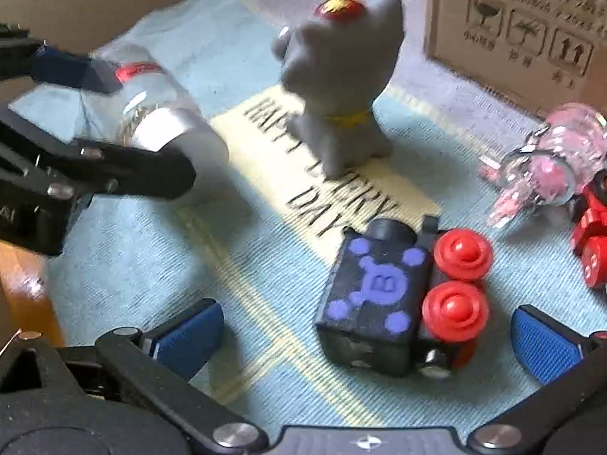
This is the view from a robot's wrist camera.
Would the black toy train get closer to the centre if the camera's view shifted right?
yes

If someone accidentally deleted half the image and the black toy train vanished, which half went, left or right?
right

